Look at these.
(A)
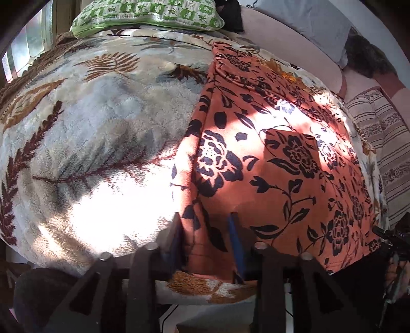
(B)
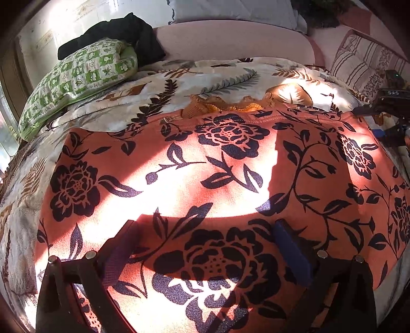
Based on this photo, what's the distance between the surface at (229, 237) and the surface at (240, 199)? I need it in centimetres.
2.9

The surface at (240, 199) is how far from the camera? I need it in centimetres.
10.8

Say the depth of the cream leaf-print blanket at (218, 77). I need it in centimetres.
33.6

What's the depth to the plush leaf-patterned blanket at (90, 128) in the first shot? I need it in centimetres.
12.6

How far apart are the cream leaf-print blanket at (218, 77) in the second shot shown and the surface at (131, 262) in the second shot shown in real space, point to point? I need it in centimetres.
40.3

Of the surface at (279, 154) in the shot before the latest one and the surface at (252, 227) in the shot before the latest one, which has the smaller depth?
surface at (252, 227) in the shot before the latest one

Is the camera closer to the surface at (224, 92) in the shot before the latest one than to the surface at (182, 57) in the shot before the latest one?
yes

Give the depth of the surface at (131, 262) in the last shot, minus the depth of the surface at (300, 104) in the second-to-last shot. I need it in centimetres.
-19.2

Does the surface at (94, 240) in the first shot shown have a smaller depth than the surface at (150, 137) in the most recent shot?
yes

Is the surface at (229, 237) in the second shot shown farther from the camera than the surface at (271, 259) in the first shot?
yes

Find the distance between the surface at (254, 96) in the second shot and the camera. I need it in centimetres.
26.8

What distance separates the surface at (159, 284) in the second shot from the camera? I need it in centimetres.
7.4

